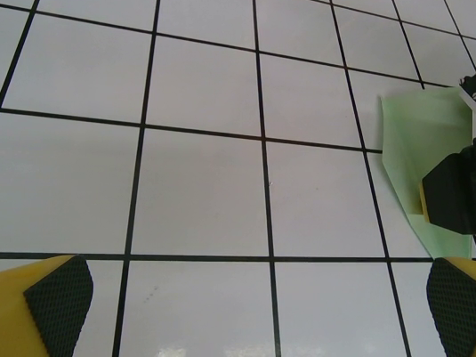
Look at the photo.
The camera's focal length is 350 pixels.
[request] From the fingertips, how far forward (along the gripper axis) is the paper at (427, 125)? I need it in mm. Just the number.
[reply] 275
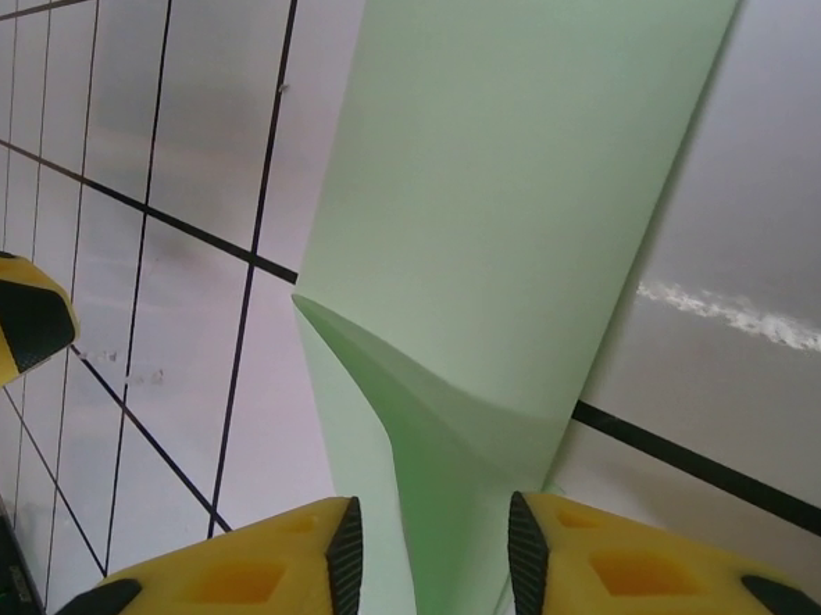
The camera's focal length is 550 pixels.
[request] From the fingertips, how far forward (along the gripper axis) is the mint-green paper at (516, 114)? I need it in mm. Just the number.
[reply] 55
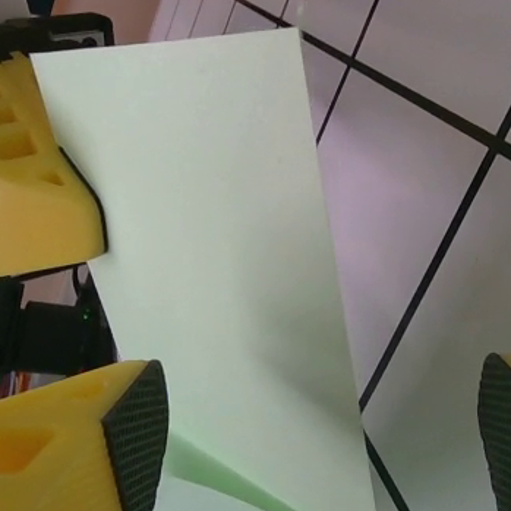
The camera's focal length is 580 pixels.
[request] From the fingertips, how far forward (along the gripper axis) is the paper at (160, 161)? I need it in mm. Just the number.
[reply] 29
